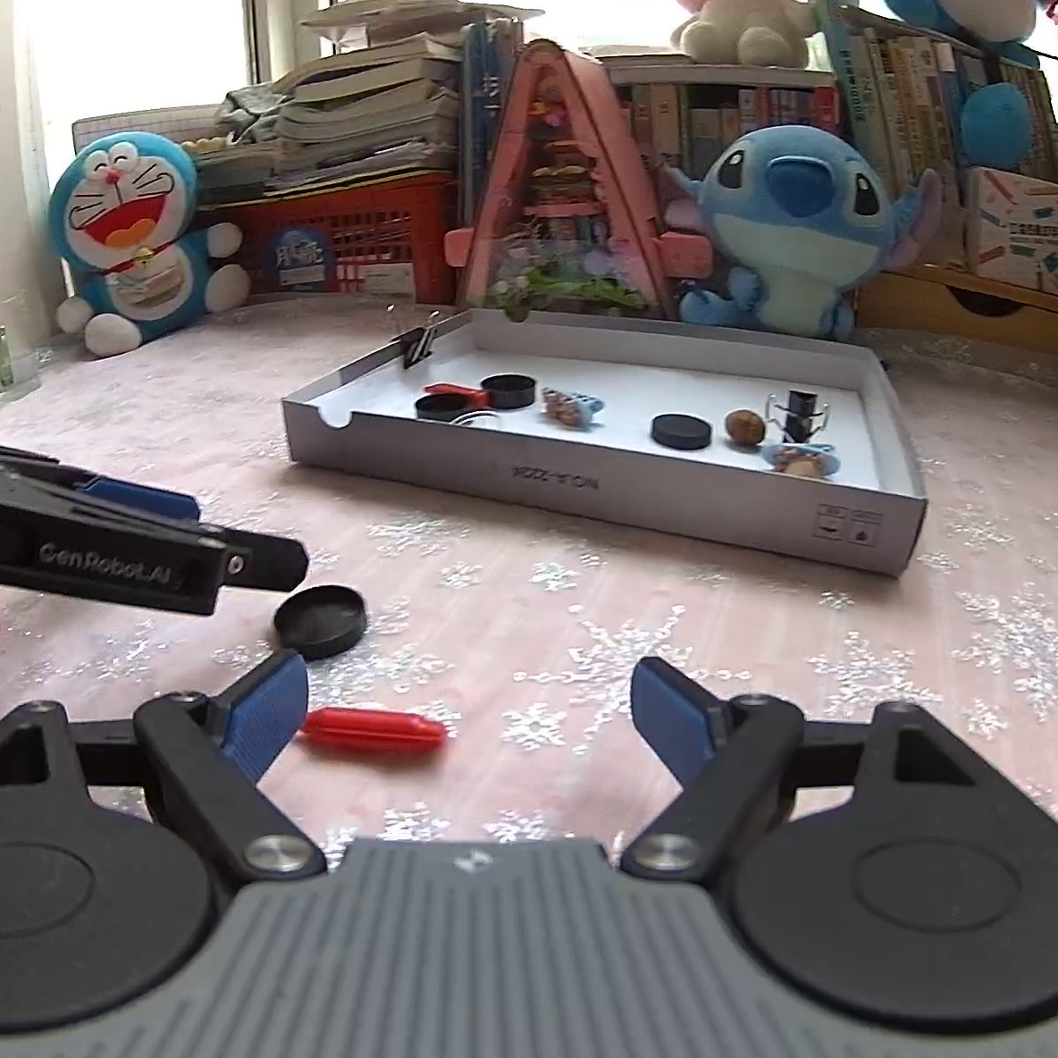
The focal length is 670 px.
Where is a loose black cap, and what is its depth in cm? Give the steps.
Position in the image: (321, 619)
Edges: (277, 640), (365, 605)
Size in pixels = sqrt((365 - 277)^2 + (640 - 605)^2) = 95 px
True size ≈ 3.3 cm
Depth = focal length * true size / size in pixels = 670 * 3.3 / 95 = 23.3 cm
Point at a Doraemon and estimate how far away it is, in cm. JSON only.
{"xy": [136, 238], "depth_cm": 60.1}
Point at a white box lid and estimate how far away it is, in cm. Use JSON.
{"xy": [574, 479], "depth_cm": 27.2}
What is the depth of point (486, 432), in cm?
28.0
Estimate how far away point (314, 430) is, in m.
0.32
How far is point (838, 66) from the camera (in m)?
0.43
